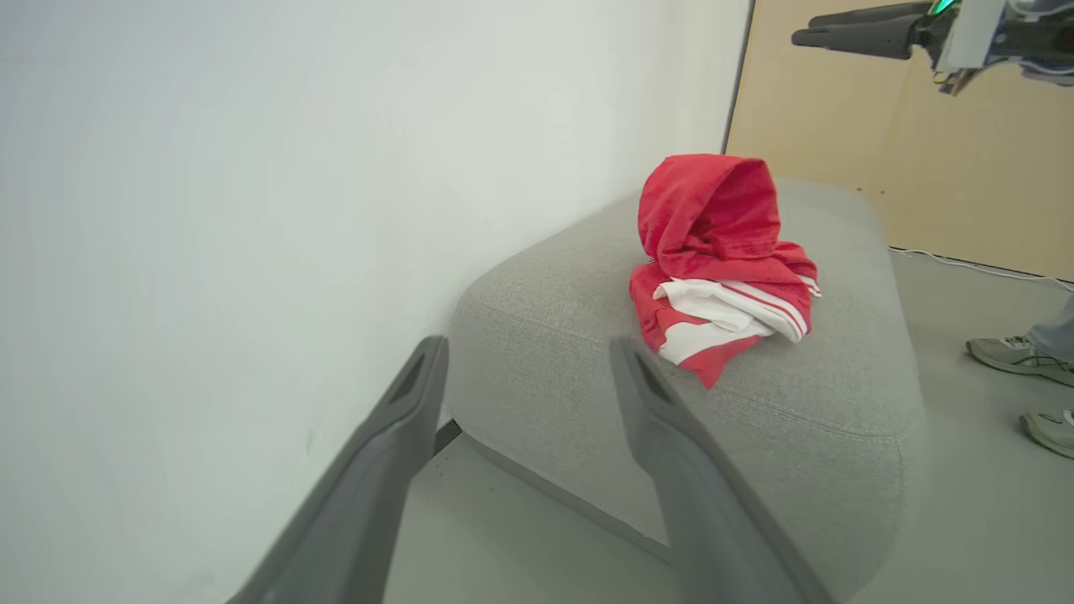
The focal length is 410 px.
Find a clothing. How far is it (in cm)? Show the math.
Pixel: (722, 259)
Edges: (662, 162), (750, 345)
Size in pixels = √((750 - 662)² + (345 - 162)²) = 203 px
True size ≈ 20.0 cm
Depth = focal length × true size / size in pixels = 410 × 20.0 / 203 = 40.4 cm
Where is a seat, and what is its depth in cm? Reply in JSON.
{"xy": [797, 419], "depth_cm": 35.4}
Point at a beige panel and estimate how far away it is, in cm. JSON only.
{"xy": [923, 151], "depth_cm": 139.8}
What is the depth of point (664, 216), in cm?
40.5
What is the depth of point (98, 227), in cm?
27.1
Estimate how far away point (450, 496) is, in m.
0.618
